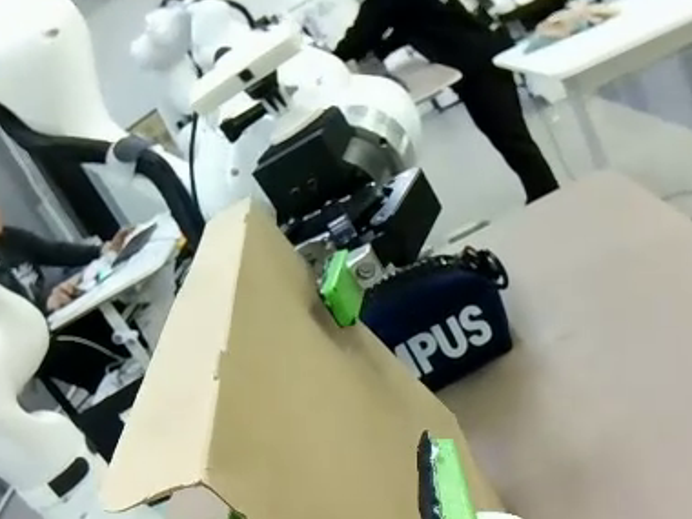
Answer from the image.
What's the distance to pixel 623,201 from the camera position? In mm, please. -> 712 millimetres.
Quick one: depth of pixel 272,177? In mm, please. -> 399 millimetres.
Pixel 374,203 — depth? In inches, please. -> 14.4 inches.
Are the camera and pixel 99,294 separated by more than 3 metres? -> No.
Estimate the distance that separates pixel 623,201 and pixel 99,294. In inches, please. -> 71.9 inches.
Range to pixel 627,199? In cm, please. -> 70.9 centimetres.
